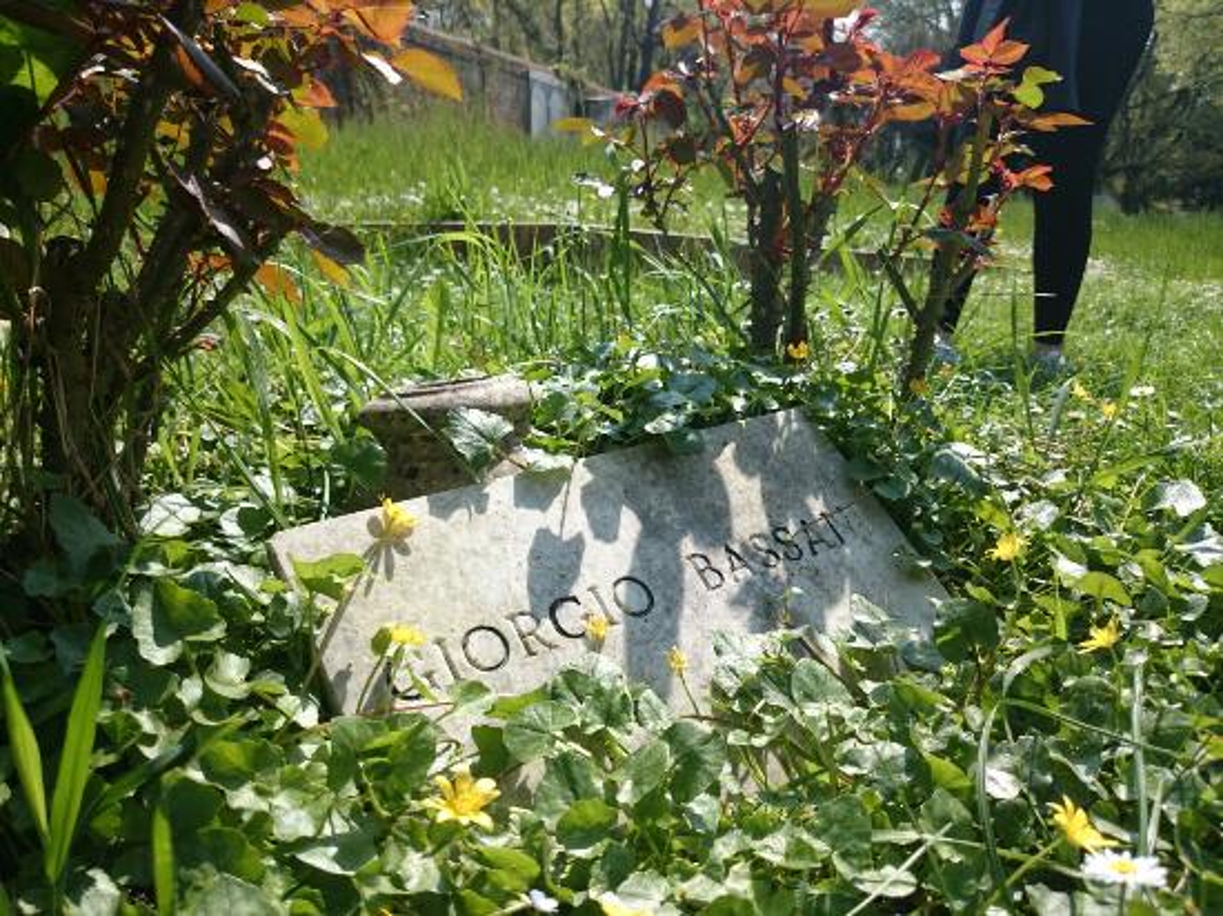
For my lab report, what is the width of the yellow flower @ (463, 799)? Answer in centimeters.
3.2 cm
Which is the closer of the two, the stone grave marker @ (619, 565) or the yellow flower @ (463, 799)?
the yellow flower
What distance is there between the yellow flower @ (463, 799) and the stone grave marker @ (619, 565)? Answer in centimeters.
24.4 cm
